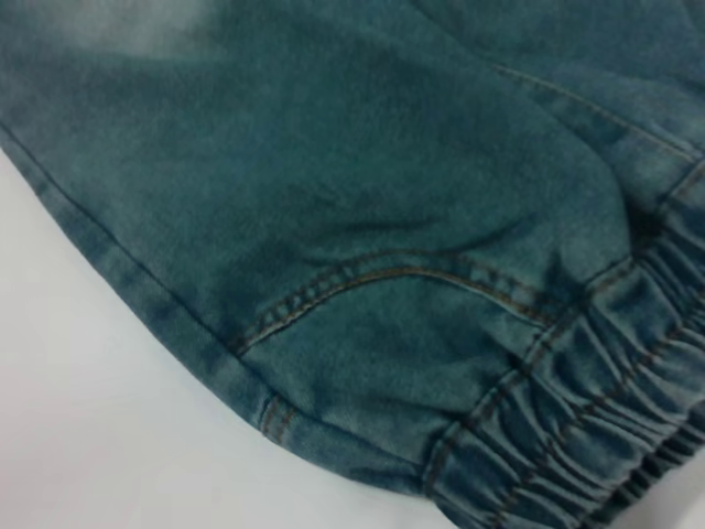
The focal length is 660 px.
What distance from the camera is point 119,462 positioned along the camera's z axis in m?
0.248

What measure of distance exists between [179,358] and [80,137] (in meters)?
0.117

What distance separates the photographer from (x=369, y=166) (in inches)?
10.28

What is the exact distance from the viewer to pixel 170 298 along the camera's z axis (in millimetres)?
265

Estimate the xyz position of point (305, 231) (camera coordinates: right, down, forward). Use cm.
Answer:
(-2.1, -1.3, 25.9)

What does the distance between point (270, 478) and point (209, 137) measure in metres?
0.144

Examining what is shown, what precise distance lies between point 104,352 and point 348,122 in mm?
134

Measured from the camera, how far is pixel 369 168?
0.856 ft

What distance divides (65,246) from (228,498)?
0.133 meters

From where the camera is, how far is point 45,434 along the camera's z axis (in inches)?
10.20

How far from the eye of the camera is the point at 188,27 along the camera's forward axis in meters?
0.302

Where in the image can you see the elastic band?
(572, 441)

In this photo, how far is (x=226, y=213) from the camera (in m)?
0.269

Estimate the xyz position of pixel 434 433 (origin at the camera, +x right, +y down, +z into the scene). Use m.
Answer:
(0.025, 0.057, 0.228)

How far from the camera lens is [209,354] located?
0.830 ft
